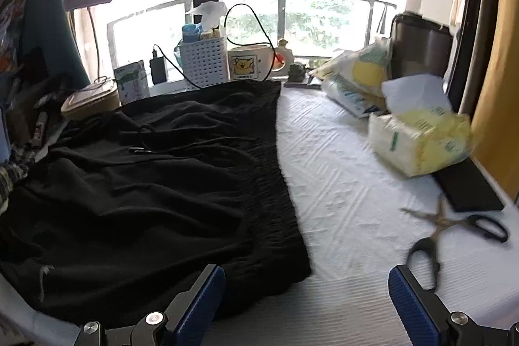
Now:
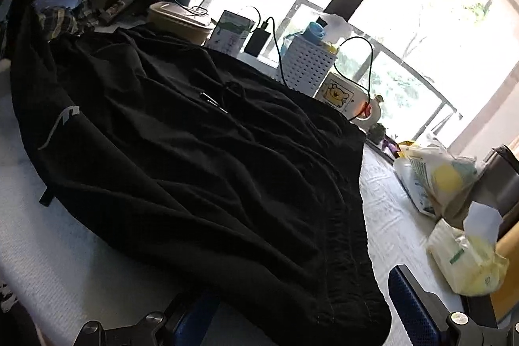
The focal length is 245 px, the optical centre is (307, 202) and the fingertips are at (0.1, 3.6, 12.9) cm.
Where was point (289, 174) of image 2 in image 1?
[205, 171]
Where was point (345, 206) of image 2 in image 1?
[260, 161]
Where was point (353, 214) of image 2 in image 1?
[269, 163]
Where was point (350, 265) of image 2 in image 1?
[273, 207]
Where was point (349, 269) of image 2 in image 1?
[272, 211]
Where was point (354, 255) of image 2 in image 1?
[277, 195]
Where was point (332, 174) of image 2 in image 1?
[239, 142]
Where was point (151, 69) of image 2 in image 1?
[84, 161]
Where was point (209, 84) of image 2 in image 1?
[133, 136]
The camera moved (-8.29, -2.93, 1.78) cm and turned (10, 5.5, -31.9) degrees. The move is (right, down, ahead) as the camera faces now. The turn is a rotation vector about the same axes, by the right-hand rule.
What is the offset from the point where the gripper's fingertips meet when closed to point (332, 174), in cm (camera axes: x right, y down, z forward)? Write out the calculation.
In image 1: (239, 142)
Lens distortion: small
With the camera's turn undone = (239, 142) rotated by (-10, -5.5, 31.9) degrees = (248, 150)
Parallax in x = 248 - 332 = -84 px
Pixels from centre = 248 - 307 = -59 px
Depth = (focal length · move right - pixels from centre · move ahead) / parallax = (245 · (-8.29) - (-59) · 1.78) / (-84) = (-2031.05 - (-105.02)) / (-84) = -1926.03 / (-84) = 22.9 cm
Right of the camera = (x - centre x) · depth / focal length = (332 - 307) · 22.9 / 245 = 2.3 cm
Down from the camera = (y - centre y) · depth / focal length = (174 - 202) · 22.9 / 245 = -2.6 cm
Offset = (right, down, depth) - fingertips = (2.3, -2.6, 22.9) - (0.1, 3.6, 12.9) = (2.2, -6.2, 10.0) cm
If I closed now, would that point be between the fingertips? no
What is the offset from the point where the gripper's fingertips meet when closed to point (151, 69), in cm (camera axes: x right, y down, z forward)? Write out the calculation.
In image 1: (84, 161)
Lens distortion: too large to triangulate
Depth ≈ 18.8 cm
Right of the camera ≈ -16.3 cm
Down from the camera ≈ -13.9 cm
Offset = (right, down, depth) - fingertips = (-16.3, -13.9, 18.8) - (0.1, 3.6, 12.9) = (-16.4, -17.5, 5.9) cm
If I closed now, would that point be between the fingertips? no
